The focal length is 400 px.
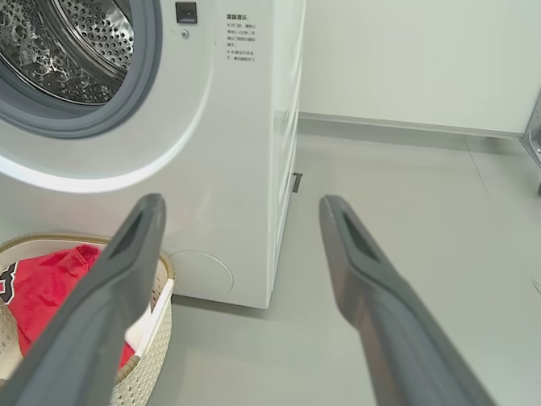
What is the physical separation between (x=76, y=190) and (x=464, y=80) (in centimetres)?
88.0

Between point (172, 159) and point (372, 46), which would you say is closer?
point (172, 159)

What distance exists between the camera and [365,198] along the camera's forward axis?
89.9cm

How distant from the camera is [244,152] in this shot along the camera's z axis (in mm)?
447

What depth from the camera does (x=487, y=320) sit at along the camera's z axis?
646 millimetres

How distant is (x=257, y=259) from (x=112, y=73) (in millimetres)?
507

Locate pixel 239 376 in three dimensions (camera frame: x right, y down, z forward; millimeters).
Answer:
(-45, 240, 543)

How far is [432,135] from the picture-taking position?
1154mm

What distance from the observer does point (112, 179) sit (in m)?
0.50

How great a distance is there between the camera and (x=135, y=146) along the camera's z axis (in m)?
0.48

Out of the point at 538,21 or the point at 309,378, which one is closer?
the point at 309,378

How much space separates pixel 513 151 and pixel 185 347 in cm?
98.7

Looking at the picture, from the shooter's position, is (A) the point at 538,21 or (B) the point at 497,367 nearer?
(B) the point at 497,367

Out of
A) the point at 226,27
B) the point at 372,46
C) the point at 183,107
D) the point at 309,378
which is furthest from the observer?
the point at 372,46

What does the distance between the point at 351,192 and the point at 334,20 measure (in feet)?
1.29

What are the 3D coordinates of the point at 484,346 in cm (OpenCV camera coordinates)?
(31.1, 21.1, 60.7)

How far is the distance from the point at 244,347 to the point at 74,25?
2.325 ft

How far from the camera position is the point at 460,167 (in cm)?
102.0

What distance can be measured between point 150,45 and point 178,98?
0.06 m

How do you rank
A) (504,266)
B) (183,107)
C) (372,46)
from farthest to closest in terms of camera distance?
(372,46), (504,266), (183,107)

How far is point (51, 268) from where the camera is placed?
1.704ft

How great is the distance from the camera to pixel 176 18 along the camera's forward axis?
387 millimetres

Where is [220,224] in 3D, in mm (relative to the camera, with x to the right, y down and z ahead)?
(-67, 28, 515)
